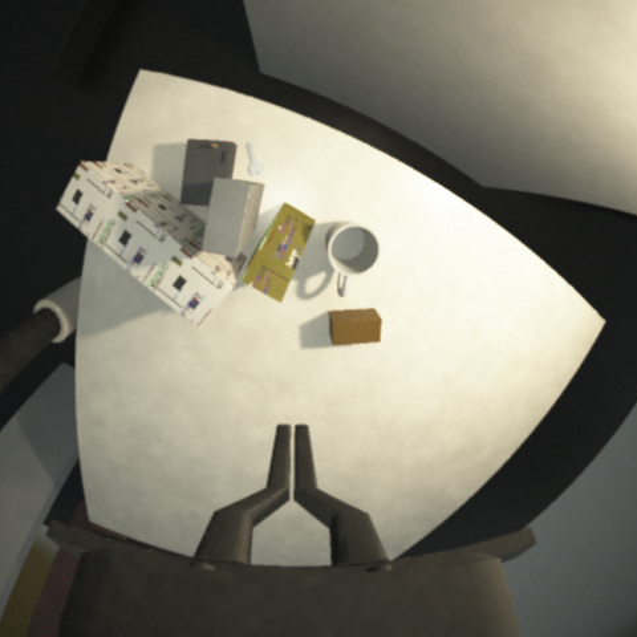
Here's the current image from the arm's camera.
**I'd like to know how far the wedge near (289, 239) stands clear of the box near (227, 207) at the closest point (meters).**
0.016

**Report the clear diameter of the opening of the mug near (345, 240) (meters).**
0.065

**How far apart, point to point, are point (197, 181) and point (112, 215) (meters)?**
0.130

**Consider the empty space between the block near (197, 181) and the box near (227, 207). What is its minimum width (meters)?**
0.013

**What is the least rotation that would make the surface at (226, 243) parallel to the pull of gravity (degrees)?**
90

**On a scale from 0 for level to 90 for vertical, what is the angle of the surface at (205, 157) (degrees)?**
0

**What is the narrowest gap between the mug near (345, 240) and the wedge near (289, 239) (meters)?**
0.023

